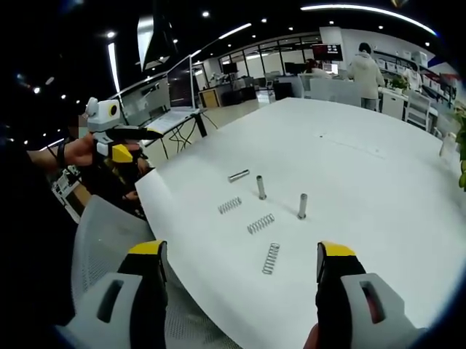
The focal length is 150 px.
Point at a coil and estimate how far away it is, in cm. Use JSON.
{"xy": [272, 254], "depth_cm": 22.8}
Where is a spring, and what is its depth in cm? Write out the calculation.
Position in the image: (234, 203)
Edge pixels: (219, 210), (241, 200)
Apparent span = sqrt((241 - 219)**2 + (210 - 200)**2) = 24 px
Physical span ~ 5.4 cm
Distance from the camera = focal length * physical span / apparent span = 150 * 5.4 / 24 = 33.8 cm
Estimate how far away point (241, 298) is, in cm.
18.0
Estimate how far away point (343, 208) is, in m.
0.255
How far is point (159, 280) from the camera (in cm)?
6.3
